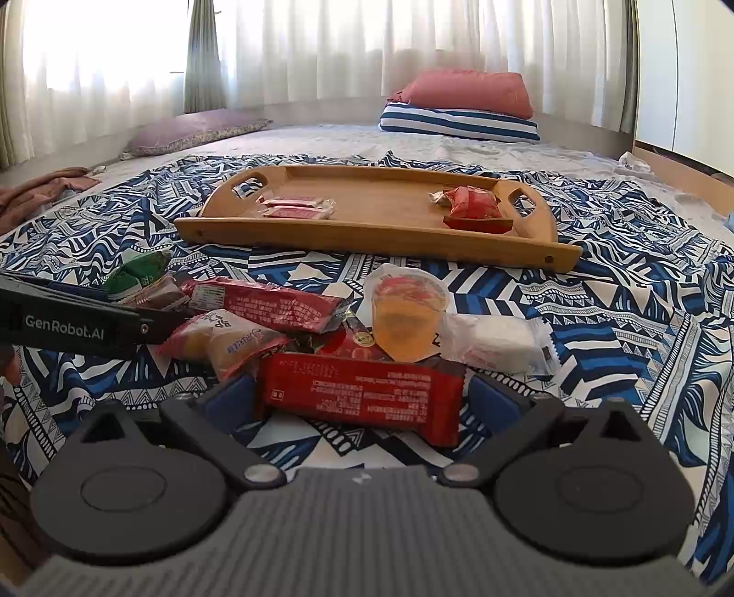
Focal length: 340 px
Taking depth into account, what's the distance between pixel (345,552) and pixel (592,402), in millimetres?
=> 150 mm.
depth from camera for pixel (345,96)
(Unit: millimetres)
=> 1534 mm.
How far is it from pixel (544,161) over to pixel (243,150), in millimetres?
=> 871 mm.
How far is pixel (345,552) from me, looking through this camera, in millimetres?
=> 38 mm.
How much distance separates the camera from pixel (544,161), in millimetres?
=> 840 mm.
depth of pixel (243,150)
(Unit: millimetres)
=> 884 mm.
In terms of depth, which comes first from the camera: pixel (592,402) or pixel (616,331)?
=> Pixel (592,402).
